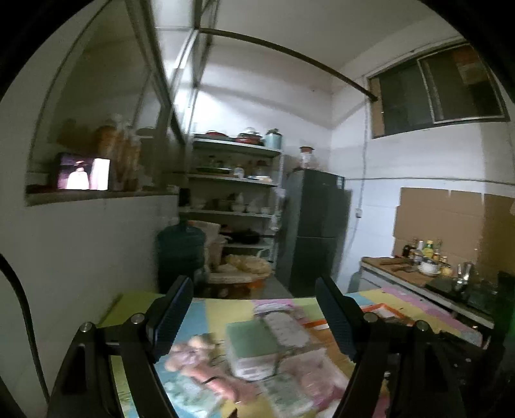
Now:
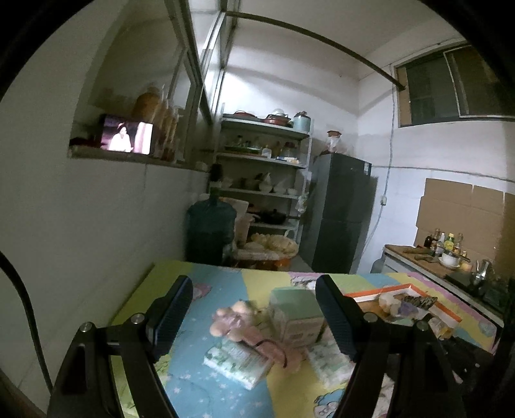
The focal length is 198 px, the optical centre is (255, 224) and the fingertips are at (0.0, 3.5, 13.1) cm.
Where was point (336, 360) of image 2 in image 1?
[292, 395]
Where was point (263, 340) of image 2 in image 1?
[213, 377]
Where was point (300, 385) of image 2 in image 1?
out of view
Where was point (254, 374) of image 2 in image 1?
[206, 407]
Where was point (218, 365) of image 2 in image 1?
[172, 398]
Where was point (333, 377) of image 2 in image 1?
[288, 411]
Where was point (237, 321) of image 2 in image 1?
[191, 356]
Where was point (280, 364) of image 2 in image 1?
[232, 399]
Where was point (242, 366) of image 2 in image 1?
[194, 400]
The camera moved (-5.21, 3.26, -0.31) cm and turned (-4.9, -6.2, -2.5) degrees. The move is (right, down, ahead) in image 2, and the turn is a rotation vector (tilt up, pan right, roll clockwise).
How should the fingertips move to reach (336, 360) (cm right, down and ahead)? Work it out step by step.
Same point in image 1: (292, 395)
Lens distortion: too large to triangulate
Depth: about 21.2 cm
Right of the camera: about 11.3 cm
Down from the camera: about 19.2 cm
From the fingertips = (right, down, depth) - fingertips = (11.3, 19.2, 21.2) - (0.0, 3.5, 13.1) = (11.3, 15.7, 8.1) cm
Between the fingers? no
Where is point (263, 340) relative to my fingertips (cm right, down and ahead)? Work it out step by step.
Same point in image 1: (213, 377)
Lens distortion: too large to triangulate
Depth: about 22.9 cm
Right of the camera: about 1.0 cm
Down from the camera: about 15.4 cm
From the fingertips = (right, down, depth) - fingertips = (1.0, 15.4, 22.9) - (0.0, 3.5, 13.1) = (1.0, 11.9, 9.8) cm
Between the fingers? no
